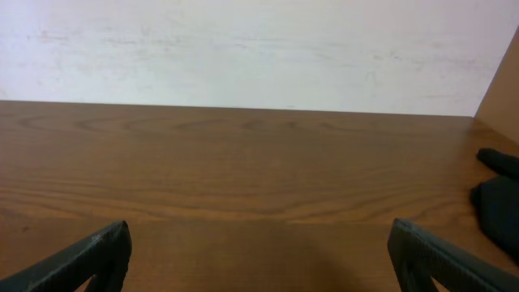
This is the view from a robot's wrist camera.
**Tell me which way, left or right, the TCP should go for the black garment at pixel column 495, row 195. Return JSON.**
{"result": "right"}

